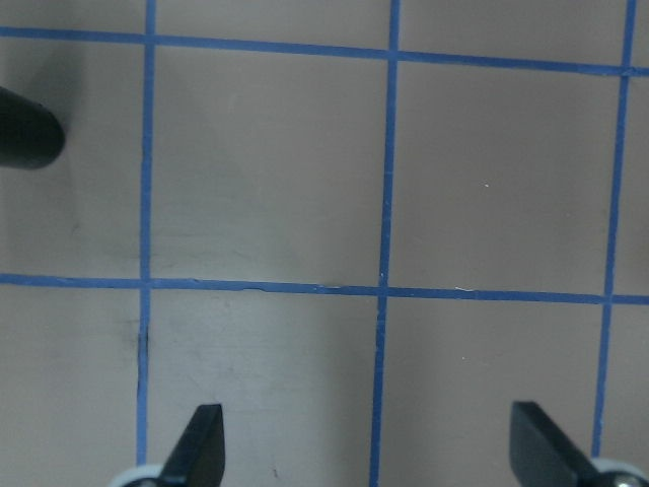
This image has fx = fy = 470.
Operator: What distance separates the point at (x=111, y=212) from the camera?
Robot: approx. 0.468 metres
Operator: In terms of distance to the camera, which is greater: the point at (x=6, y=121) or the point at (x=7, y=48)?
Robot: the point at (x=7, y=48)
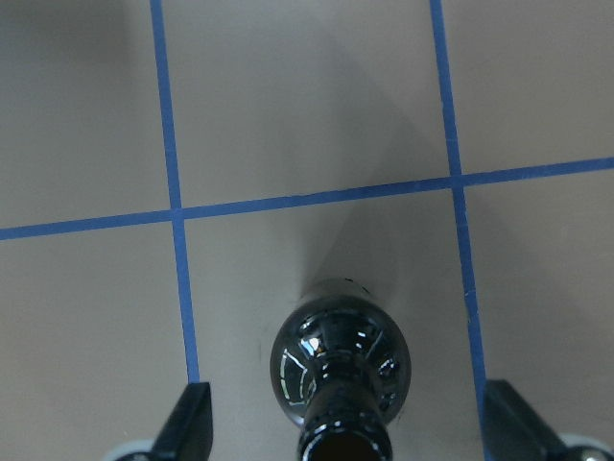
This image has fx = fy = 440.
Operator: What distance separates the point at (x=513, y=379) from the camera?
Robot: approx. 0.370 metres
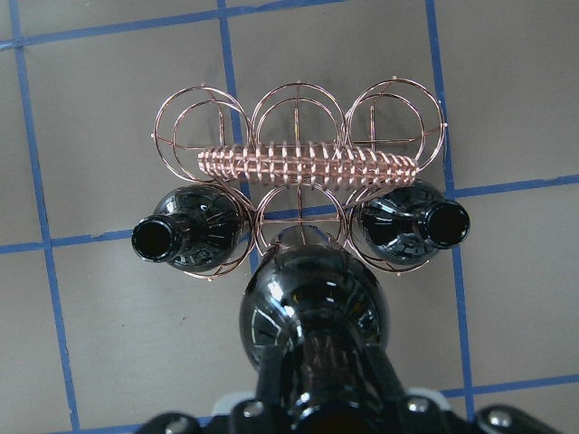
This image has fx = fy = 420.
Operator: What distance separates the point at (x=115, y=381) from the camera?
Robot: approx. 0.512 metres
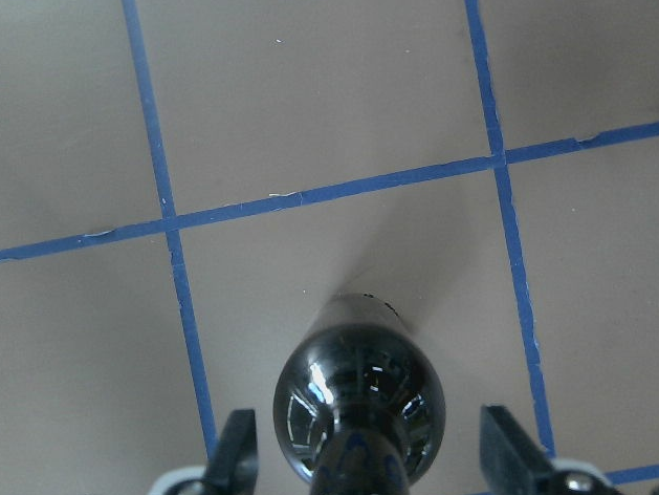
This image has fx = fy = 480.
Operator: What distance separates the point at (x=63, y=200) from the camera?
Robot: approx. 0.365 metres
